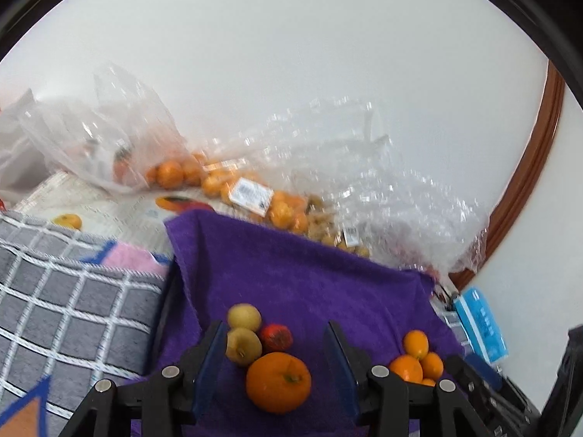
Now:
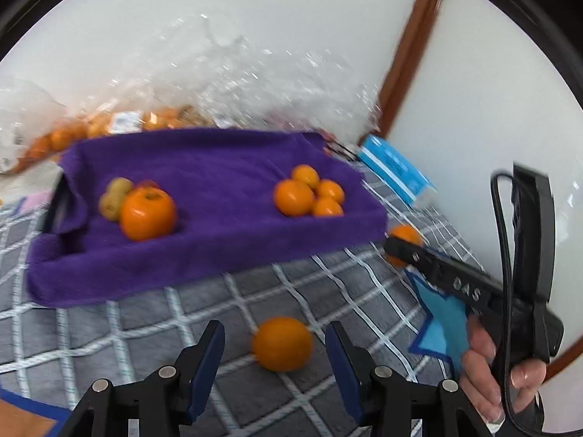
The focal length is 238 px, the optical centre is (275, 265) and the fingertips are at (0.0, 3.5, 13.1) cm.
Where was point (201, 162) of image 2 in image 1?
[326, 293]
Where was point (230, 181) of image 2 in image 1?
[352, 331]
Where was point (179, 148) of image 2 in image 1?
[304, 262]
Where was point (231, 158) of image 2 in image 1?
[354, 294]
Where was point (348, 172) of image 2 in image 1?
[452, 343]
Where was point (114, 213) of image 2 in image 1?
[239, 358]
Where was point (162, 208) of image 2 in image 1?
[300, 393]
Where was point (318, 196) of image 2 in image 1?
[425, 373]
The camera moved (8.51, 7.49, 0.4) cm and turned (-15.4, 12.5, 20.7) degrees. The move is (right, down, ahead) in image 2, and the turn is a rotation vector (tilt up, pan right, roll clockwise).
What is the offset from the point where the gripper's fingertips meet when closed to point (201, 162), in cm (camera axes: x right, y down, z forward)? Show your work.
Same point in image 1: (326, 293)
Lens distortion: too large to triangulate
Estimated depth ~ 26.3 cm
Right of the camera ~ -9.0 cm
Down from the camera ~ -12.7 cm
From the fingertips = (right, down, depth) - fingertips = (-9.0, -12.7, 26.3) - (0.0, 3.5, 13.1) = (-9.0, -16.2, 13.2) cm
Between the fingers? no
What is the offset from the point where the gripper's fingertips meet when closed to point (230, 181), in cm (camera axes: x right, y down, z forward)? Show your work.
Same point in image 1: (352, 331)
Lens distortion: too large to triangulate
Estimated depth ~ 25.0 cm
Right of the camera ~ -5.0 cm
Down from the camera ~ -9.5 cm
From the fingertips = (right, down, depth) - fingertips = (-5.0, -9.5, 25.0) - (0.0, 3.5, 13.1) = (-5.0, -13.0, 11.9) cm
Between the fingers? no
